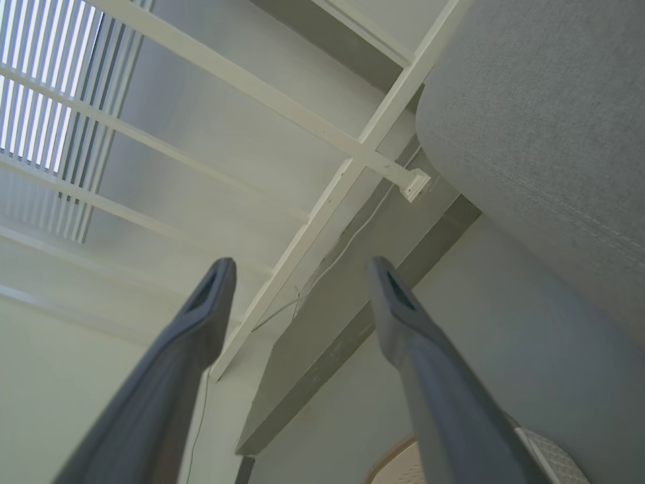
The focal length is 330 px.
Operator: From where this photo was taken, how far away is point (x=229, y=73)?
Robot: 0.613 m
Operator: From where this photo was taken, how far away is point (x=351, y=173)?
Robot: 0.750 m
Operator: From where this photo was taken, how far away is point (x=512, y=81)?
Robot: 0.282 m
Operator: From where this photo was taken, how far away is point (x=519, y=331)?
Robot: 0.543 m
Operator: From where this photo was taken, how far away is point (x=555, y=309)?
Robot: 0.513 m
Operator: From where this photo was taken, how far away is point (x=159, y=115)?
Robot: 0.844 m
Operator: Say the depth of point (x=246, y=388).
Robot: 1.096 m
